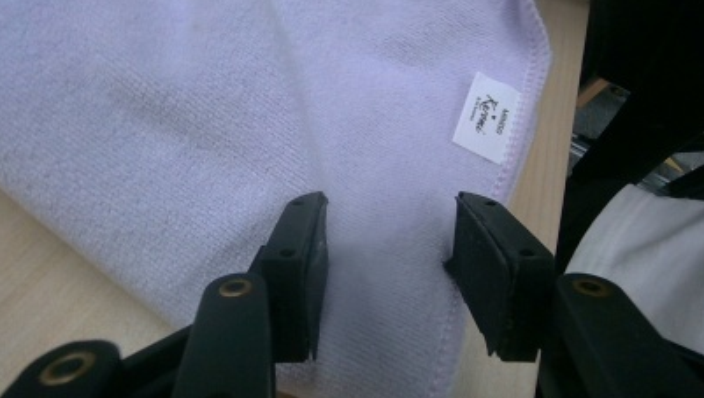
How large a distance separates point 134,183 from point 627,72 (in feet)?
1.441

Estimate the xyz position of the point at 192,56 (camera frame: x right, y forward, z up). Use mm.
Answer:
(-48, 114, 43)

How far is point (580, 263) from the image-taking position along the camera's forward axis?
0.750 ft

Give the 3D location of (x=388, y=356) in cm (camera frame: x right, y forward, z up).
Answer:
(0.9, 9.3, -3.9)

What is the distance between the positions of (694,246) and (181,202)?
11.28 inches

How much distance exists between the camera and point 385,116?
0.147 meters

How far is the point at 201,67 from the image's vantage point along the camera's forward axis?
11.2cm

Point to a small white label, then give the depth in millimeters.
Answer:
(487, 118), 167 millimeters

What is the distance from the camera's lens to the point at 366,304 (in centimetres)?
9.8

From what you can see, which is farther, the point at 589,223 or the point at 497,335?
the point at 589,223

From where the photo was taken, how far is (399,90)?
16.0cm

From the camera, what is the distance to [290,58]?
5.45 inches

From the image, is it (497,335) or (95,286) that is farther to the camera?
(95,286)

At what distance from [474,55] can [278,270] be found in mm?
154

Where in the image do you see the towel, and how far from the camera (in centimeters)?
[246,121], 11.0 centimeters

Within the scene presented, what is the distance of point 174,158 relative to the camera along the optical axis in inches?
4.06

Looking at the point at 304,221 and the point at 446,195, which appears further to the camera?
the point at 446,195

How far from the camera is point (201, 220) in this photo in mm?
97
